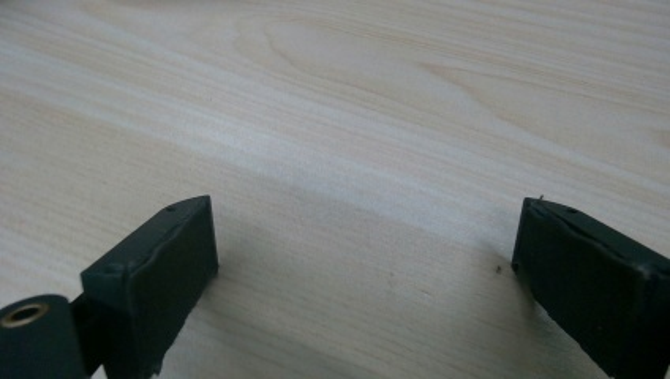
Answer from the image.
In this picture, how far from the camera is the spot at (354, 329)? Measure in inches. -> Estimated at 3.8 in.
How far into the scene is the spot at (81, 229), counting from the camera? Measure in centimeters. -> 11.1 cm from the camera.
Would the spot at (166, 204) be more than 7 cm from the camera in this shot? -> Yes
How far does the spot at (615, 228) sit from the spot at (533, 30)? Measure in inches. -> About 3.7 in.
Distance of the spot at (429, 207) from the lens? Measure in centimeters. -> 11.4 cm.
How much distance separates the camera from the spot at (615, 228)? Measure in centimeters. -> Around 11.1 cm.
